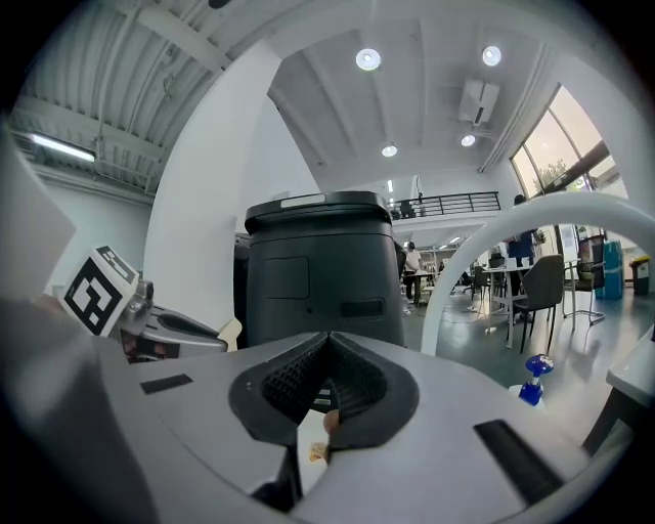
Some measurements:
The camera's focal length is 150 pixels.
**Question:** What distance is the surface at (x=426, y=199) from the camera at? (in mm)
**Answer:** I'd estimate 4635 mm.

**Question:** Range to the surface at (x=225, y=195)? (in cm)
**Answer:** Looks like 42.3 cm.

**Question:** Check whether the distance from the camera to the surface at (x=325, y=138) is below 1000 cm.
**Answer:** yes

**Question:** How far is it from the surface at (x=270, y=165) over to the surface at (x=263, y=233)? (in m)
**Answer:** Roughly 1.919 m in a straight line.

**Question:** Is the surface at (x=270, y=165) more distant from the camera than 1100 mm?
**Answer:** yes

